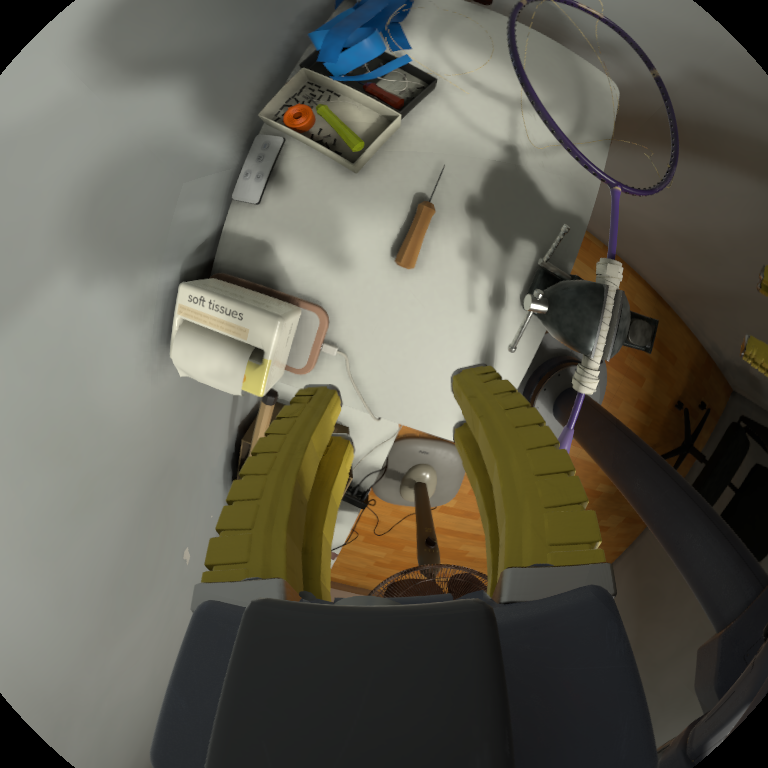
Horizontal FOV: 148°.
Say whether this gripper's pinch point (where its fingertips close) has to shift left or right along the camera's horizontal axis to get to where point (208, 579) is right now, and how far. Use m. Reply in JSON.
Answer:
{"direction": "left", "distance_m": 0.051}

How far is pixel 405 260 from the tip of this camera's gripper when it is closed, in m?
0.192

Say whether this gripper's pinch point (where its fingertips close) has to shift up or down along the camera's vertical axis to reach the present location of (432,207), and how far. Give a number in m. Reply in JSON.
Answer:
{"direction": "up", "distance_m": 0.194}

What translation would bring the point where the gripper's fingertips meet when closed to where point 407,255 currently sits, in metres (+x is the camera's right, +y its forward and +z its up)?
(0.016, 0.129, 0.144)

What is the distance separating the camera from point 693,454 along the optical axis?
103.2 cm

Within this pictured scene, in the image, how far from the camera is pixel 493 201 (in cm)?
26.6

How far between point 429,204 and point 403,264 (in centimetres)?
6.9

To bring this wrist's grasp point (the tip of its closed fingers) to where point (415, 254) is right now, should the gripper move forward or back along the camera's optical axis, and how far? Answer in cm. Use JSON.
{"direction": "forward", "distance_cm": 13.1}

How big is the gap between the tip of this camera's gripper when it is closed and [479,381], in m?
0.045

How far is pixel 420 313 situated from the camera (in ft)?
1.039

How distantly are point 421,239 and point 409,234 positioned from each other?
13mm

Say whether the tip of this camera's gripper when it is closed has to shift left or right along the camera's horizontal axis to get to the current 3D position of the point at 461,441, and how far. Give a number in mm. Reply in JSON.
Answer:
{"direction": "right", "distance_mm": 29}

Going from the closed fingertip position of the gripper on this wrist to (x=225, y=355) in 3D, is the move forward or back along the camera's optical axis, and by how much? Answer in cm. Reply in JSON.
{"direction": "forward", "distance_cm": 10.8}

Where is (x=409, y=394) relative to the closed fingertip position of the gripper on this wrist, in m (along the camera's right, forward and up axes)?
(0.023, 0.207, 0.005)

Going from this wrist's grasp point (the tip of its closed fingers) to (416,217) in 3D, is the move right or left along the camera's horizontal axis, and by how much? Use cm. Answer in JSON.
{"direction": "right", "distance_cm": 2.5}

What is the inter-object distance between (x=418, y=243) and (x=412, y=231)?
14 mm

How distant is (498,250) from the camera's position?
0.943ft

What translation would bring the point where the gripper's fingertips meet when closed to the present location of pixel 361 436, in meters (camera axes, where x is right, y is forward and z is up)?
(-0.072, 0.695, -0.133)

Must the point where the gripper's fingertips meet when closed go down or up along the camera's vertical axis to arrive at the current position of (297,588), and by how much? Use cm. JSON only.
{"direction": "down", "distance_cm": 3.4}

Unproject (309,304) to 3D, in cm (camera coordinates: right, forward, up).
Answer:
(-8.0, 30.4, 8.5)
